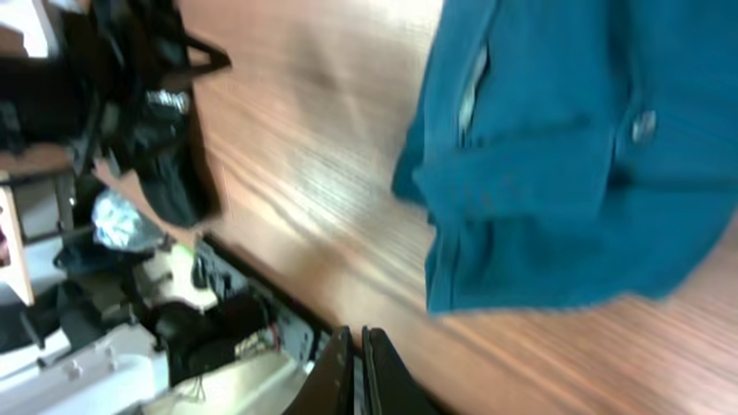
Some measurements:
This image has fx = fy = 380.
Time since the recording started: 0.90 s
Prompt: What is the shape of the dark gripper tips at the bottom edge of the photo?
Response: They are narrow and pointed, tapering towards their tips.

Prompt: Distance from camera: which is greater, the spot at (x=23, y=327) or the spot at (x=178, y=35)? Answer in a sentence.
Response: Of the spot at (x=23, y=327) and the spot at (x=178, y=35), the one farther from the camera is the spot at (x=23, y=327).

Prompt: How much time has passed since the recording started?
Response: 0.90 s have passed since the recording started.

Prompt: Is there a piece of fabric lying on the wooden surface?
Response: Yes, there is.

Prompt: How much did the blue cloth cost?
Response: Can't tell from the photo.

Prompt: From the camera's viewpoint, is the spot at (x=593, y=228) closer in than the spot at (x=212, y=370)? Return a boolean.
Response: true

